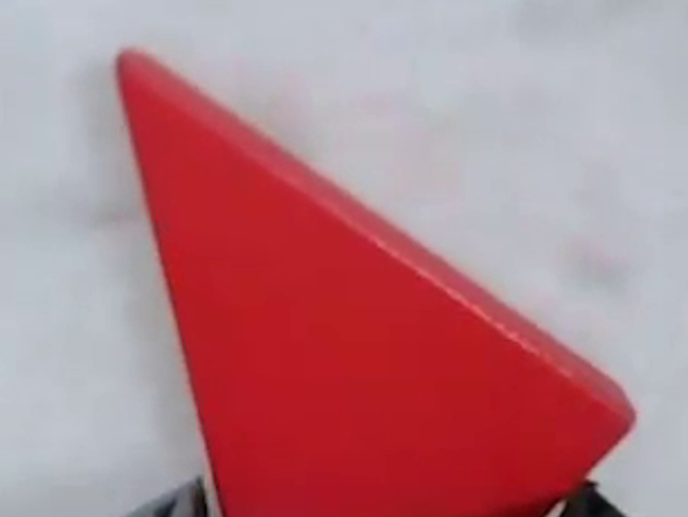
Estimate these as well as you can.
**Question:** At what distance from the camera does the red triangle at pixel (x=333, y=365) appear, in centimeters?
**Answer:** 11.8

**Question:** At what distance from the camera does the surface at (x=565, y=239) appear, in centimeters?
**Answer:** 12.3

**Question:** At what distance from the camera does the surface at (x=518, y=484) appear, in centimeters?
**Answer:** 12.2

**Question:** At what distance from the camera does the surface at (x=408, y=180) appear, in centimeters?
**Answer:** 12.0

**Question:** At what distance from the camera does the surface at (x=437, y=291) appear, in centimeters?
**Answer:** 11.5

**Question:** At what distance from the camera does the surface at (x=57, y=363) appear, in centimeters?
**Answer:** 12.6

